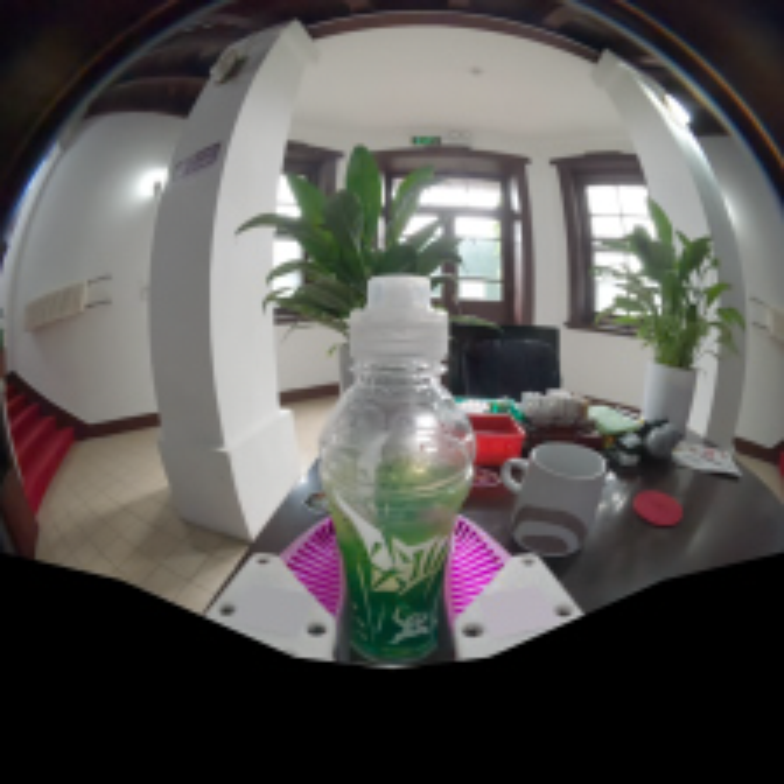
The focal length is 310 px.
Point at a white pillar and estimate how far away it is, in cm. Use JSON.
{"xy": [229, 456], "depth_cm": 101.9}
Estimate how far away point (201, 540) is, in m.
1.07
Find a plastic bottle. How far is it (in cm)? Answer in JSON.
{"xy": [397, 446], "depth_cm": 8.0}
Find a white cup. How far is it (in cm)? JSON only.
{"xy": [558, 495], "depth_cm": 22.5}
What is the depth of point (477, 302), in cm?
385.9
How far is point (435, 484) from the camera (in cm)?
7.9
